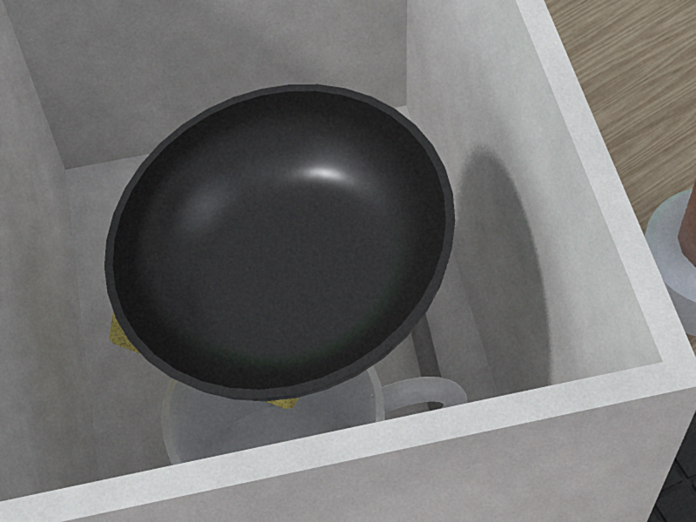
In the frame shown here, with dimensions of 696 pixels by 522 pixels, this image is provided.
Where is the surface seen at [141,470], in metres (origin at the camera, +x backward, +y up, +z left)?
(-0.550, -0.093, 0.092)

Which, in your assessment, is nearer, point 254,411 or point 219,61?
point 254,411

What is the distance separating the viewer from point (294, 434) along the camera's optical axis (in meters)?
0.552

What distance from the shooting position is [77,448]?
0.505 meters

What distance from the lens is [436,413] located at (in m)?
0.320

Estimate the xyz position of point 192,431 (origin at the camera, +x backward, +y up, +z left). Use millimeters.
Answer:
(-520, -71, 65)

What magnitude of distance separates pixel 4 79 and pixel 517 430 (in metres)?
0.287

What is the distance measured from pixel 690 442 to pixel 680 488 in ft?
0.069

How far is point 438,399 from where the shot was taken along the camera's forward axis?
494 mm

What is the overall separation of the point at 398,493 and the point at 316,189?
0.144 metres

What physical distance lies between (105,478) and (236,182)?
6.75 inches

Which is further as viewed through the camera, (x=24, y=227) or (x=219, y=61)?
(x=219, y=61)

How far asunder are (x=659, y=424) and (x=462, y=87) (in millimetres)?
211

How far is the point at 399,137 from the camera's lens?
427mm

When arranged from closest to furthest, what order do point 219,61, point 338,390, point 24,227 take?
point 24,227
point 338,390
point 219,61

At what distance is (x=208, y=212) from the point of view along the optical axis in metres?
0.448

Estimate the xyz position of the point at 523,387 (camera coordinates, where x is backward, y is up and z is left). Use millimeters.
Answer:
(-507, -52, -72)

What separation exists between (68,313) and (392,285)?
194mm

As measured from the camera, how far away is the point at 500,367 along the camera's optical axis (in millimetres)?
546

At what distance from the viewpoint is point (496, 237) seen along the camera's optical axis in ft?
1.643

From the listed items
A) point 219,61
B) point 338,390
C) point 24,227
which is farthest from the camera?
point 219,61

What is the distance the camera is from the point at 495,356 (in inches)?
21.75

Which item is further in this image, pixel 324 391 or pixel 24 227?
pixel 324 391
